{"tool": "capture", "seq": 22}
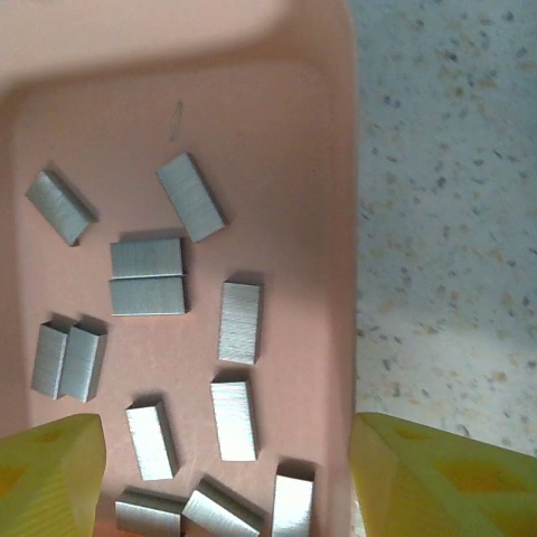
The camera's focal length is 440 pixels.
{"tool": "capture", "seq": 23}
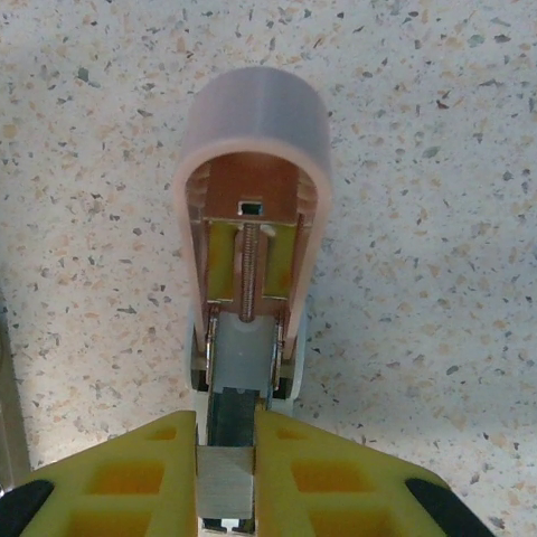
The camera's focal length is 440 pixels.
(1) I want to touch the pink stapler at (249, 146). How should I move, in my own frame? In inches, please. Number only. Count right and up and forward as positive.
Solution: 0.1, 2.5, -0.5
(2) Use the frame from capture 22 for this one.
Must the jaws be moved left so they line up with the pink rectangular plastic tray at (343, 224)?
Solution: no
